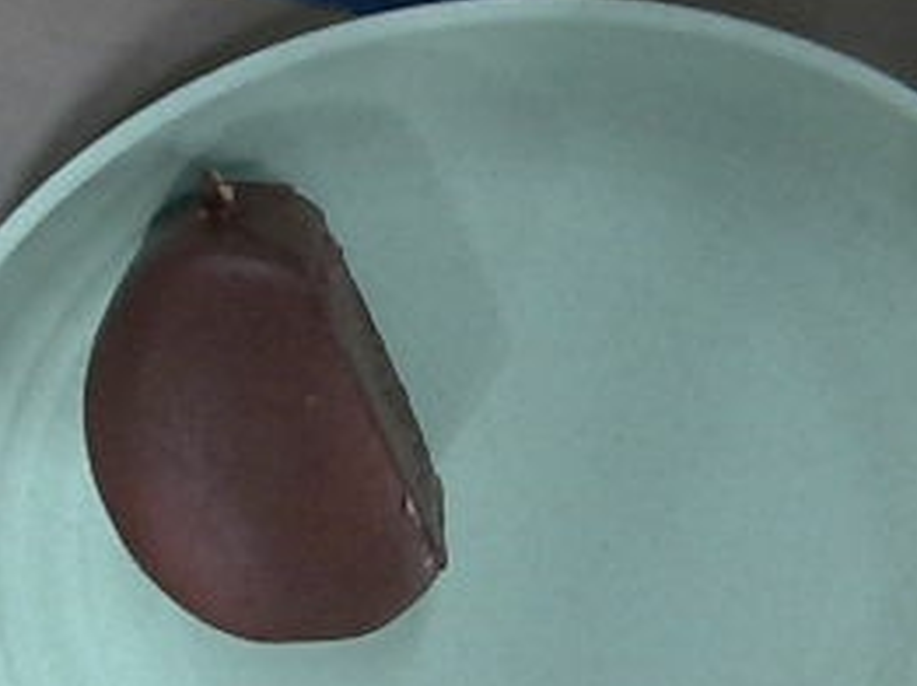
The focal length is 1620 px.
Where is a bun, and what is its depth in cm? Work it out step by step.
Position in the image: (257, 456)
Opposite edges: (151, 220), (341, 638)
Span in the image = sqrt((341 - 151)**2 + (638 - 220)**2) = 459 px
True span ~ 6.4 cm
Distance = focal length * true span / span in the image = 1620 * 6.4 / 459 = 22.6 cm
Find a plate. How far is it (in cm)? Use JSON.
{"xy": [799, 463], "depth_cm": 25.6}
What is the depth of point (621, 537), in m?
0.262
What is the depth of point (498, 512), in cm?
26.2
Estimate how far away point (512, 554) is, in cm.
26.4
